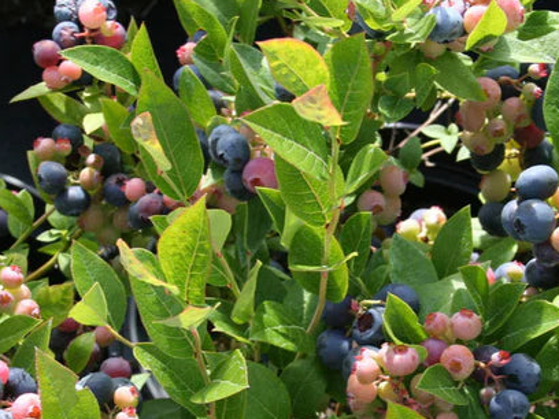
Tell me the distance between the camera and point (193, 4). Roughly is fine.
around 54cm
depth of the ripe blue blueberry at pixel (537, 182)
Roughly is fine.
around 50cm
Which is nearer to the camera, would you say: the green leaf at pixel (171, 138) or the cluster of blueberries at pixel (76, 33)?
the green leaf
What distance separates point (418, 274) from the camera? Roughly is fine.
around 51cm
How much distance separates the camera from point (344, 316)? Roughly is fine.
around 50cm
camera to point (171, 119) distance pls
Roughly is fine.
around 49cm
